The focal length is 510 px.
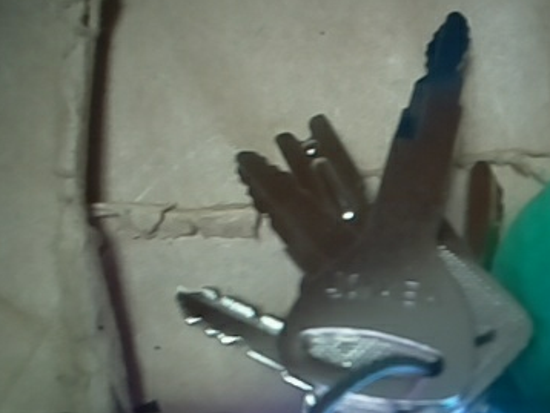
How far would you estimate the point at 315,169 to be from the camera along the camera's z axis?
0.078 m

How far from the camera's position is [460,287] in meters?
0.059

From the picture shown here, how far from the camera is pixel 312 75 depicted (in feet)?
0.273

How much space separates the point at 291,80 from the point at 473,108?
0.029 m

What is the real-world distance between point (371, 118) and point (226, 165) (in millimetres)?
24

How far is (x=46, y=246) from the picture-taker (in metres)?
0.084

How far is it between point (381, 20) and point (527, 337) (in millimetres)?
54

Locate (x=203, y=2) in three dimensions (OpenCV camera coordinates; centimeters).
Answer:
(-1.2, -3.3, 8.7)

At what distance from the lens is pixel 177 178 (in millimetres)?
84

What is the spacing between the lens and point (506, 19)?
0.079 meters

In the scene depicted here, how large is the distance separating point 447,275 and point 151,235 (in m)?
0.047

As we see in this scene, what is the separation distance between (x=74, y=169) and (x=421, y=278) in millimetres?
56

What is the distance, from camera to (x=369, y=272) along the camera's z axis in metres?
0.062

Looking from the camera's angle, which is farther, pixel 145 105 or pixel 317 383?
pixel 145 105

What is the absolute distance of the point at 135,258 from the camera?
0.083 metres

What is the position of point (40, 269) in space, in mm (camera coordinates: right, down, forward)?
(-38, 10, 84)

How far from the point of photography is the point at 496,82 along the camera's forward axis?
7.8 centimetres

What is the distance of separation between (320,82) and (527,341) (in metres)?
0.050

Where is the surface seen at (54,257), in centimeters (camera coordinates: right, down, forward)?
(-3.5, 0.8, 8.4)

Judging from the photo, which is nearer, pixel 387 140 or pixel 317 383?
pixel 317 383
